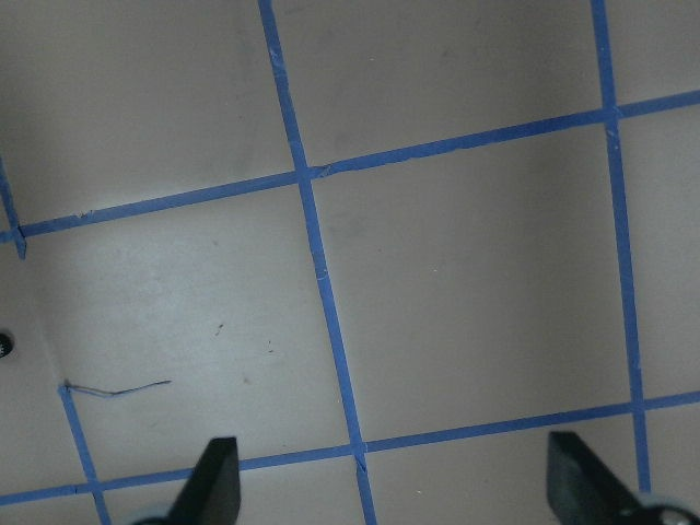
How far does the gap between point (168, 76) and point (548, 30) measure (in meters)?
0.290

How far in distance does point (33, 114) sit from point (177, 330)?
0.685ft

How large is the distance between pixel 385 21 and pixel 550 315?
26.6 cm

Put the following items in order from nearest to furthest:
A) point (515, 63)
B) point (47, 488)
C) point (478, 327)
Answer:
1. point (515, 63)
2. point (478, 327)
3. point (47, 488)

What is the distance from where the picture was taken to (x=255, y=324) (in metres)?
0.428

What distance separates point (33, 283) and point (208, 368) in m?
0.165

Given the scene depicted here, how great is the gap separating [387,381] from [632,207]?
24.2 centimetres

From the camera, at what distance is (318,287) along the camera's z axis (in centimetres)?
41.9

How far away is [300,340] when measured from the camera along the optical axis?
429 mm

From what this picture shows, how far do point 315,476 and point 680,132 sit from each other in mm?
412

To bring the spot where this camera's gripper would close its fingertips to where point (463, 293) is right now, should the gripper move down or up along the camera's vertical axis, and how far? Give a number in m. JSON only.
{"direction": "up", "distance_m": 0.032}

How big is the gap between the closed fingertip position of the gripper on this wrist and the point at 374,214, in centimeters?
26.4

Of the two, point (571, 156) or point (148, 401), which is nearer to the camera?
point (571, 156)

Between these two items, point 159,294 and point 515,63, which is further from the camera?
point 159,294

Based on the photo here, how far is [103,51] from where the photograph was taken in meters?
0.392

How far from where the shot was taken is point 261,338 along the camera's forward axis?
1.411ft

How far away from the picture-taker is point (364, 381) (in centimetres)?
43.3

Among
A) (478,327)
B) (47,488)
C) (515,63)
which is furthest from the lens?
(47,488)

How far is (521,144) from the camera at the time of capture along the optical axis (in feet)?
1.281

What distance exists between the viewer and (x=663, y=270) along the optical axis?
40.4cm

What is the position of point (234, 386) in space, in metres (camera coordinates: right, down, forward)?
(-0.106, 0.111, 0.439)

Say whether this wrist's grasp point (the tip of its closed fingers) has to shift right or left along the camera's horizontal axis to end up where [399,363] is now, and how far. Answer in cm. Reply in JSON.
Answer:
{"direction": "right", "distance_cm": 2.6}

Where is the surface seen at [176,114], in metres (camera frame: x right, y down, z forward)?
(-0.142, -0.114, 0.398)

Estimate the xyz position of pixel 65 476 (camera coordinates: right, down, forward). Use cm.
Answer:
(-26.9, 20.0, 46.3)

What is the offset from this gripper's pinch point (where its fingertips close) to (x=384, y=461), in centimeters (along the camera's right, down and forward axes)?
(1.4, 11.8, 28.7)

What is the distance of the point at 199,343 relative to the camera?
43.3 cm
